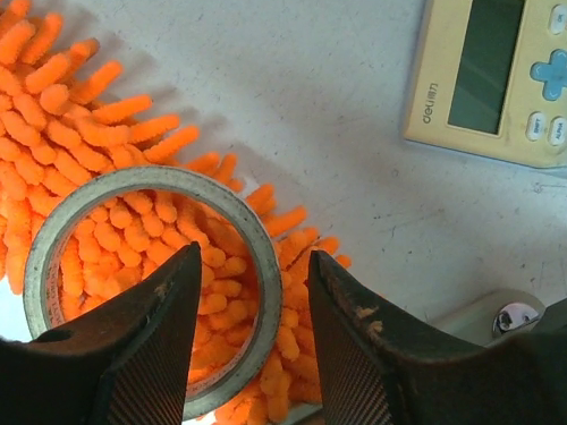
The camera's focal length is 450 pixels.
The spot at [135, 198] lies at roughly 16.0 cm from the camera.
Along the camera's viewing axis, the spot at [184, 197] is 16.8 cm out.
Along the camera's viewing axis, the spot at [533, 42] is 19.4 cm out.
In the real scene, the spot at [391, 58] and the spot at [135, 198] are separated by 12.9 cm, point to point.
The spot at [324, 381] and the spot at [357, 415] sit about 3.3 cm from each other.
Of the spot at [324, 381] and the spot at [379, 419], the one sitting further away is the spot at [324, 381].
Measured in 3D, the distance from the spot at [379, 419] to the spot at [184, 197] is 11.7 cm.
